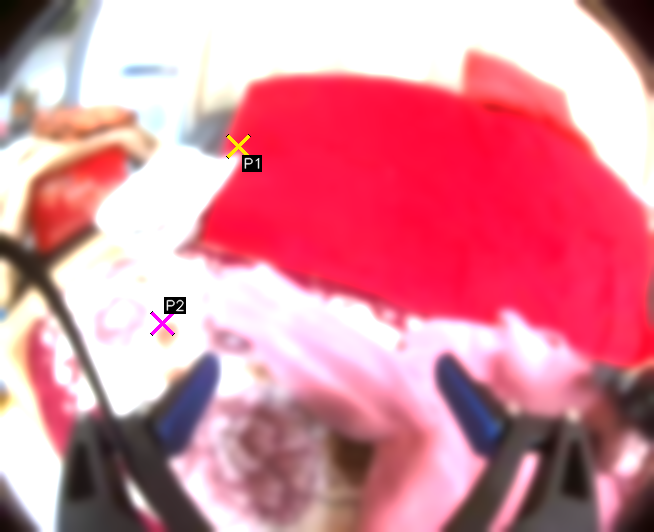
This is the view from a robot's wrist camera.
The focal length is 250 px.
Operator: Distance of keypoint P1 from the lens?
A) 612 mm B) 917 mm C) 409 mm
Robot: A
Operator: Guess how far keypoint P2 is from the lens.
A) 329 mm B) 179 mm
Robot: A
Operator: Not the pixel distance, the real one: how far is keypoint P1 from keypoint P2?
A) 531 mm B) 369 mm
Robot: A
